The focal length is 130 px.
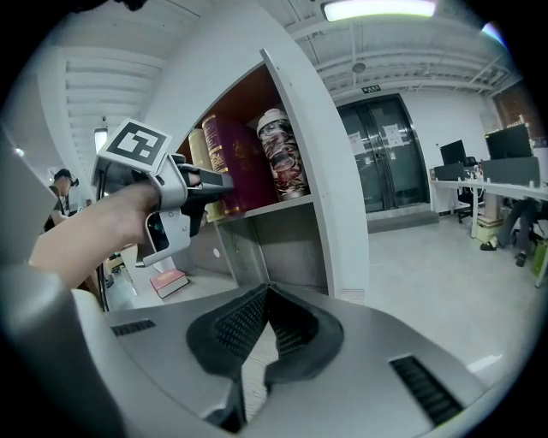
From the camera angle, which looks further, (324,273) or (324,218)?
(324,273)

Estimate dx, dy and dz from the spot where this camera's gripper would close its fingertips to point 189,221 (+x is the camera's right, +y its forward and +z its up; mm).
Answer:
(-95, 38, 52)

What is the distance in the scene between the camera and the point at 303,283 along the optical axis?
15.12 inches

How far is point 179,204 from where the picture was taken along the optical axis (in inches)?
4.93

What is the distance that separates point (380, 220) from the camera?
1.978 metres

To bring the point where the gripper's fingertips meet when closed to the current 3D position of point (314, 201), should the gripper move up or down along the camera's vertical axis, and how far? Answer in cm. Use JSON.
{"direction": "up", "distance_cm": 8.0}

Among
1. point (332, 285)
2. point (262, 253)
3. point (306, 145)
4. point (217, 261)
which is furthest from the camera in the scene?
point (217, 261)

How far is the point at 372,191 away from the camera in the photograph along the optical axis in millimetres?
2124

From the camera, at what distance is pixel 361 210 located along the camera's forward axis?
0.269m

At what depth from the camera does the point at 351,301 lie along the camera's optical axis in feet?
0.857

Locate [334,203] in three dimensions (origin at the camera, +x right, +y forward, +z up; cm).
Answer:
(14.8, 29.1, 4.2)

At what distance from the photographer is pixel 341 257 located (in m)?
0.307

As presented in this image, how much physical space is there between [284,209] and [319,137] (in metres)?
0.208

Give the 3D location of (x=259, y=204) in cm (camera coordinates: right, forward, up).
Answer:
(-2.7, 27.9, 3.5)

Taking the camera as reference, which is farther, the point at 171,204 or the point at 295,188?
the point at 295,188

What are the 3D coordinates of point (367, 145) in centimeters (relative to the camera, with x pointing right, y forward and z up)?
(184.1, 196.0, 145.0)

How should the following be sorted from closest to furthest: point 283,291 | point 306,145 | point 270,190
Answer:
1. point 283,291
2. point 306,145
3. point 270,190

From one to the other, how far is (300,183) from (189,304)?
0.785 feet

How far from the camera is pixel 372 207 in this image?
2191 millimetres

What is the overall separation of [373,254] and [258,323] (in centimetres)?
193.9

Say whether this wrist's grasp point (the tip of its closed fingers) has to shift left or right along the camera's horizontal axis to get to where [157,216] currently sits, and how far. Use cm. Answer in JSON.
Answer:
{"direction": "left", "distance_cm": 11.5}

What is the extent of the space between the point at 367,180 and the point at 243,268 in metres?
2.786

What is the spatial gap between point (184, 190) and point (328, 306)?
163 mm

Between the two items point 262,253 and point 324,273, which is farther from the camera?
point 262,253

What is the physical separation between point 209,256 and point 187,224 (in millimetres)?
590

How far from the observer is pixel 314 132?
0.882 feet

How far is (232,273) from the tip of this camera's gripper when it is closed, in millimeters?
261
